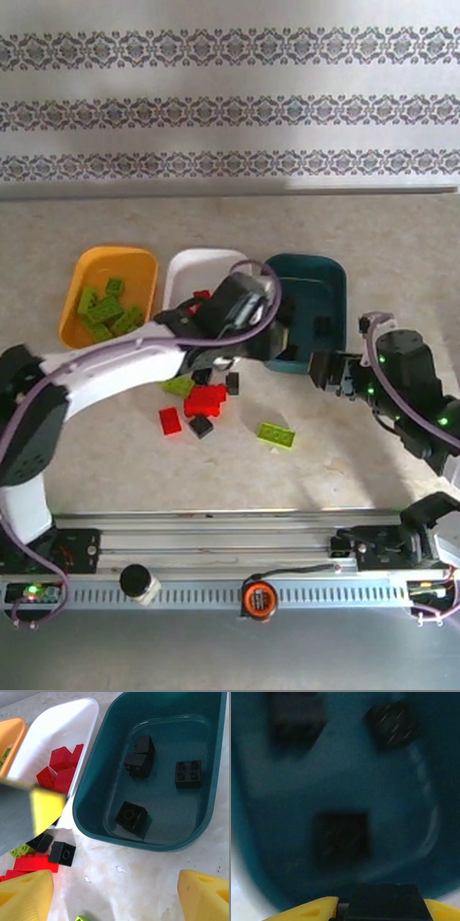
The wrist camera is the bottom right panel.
the spot at pixel (436, 801) further from lens than the black brick at (382, 914)
(yes/no)
=> yes
what is distance of the spot at pixel (361, 816) to the camera
(in m)
=> 0.197 m
Guess how far the spot at pixel (358, 815) is from the lens. (in m)
=> 0.197 m
I'd like the distance from the camera to the spot at pixel (325, 878). (in m)
=> 0.203 m
From the camera's point of view, is the spot at pixel (247, 726) or the spot at pixel (414, 776) farther away?
=> the spot at pixel (414, 776)
